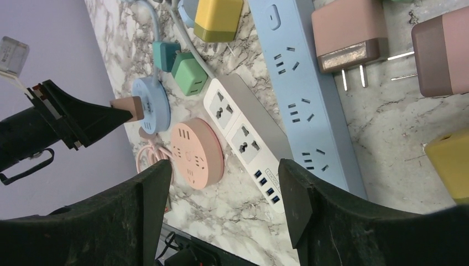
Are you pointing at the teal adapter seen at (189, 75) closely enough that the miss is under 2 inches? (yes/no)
no

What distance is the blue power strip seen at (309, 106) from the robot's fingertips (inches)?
3.3 inches

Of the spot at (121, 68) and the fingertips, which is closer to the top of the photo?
the spot at (121, 68)

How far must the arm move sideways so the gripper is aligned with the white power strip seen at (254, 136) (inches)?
right 1.0 inches

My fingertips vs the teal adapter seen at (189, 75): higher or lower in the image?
lower

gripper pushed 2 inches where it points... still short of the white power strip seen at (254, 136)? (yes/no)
yes

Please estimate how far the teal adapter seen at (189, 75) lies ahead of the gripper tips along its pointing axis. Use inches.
7.0 inches

